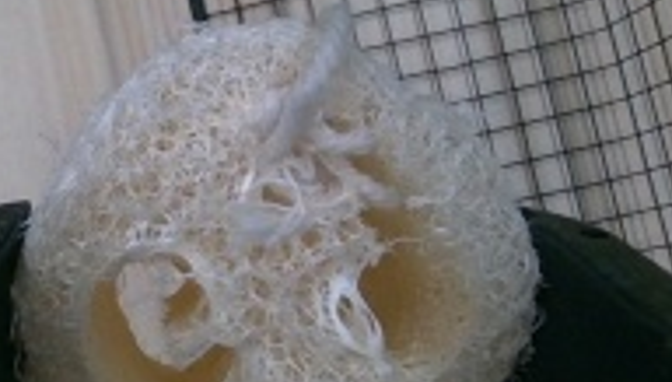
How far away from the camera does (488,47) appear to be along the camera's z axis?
0.962ft

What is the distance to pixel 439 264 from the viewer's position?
0.080 m

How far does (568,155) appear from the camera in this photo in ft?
0.966

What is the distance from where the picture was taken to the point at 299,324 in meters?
0.075

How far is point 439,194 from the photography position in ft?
0.254

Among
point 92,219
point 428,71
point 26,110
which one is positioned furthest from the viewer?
point 428,71

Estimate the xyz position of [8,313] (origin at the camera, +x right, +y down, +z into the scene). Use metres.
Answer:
(-0.035, 0.013, 0.078)

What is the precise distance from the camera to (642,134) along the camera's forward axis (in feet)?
0.980

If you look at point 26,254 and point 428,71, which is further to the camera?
point 428,71

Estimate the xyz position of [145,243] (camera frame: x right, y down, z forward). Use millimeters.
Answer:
(-18, 5, 71)

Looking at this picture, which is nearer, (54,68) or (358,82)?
(358,82)

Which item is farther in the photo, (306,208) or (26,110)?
(26,110)

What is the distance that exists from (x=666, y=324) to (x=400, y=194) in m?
0.026

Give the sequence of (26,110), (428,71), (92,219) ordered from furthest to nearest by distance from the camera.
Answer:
(428,71), (26,110), (92,219)

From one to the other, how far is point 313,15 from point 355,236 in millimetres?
219

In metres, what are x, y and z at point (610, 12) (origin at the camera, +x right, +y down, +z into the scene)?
(0.098, -0.065, 0.301)

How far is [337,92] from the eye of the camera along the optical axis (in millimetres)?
74

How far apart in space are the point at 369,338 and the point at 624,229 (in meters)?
0.240

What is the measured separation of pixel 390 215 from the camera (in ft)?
0.254

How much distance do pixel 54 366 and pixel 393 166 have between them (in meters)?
0.040

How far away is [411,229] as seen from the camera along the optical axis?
3.08 inches

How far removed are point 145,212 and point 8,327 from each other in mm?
23
